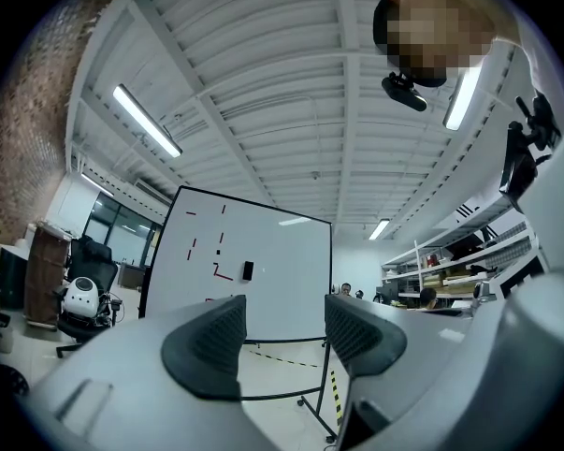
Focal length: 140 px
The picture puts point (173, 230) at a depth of seventy-six centimetres.
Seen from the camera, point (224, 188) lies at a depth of two hundred ninety-six centimetres.
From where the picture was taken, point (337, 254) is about three hundred ninety-three centimetres away.
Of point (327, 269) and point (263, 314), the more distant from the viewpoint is point (327, 269).
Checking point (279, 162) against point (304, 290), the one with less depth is point (304, 290).
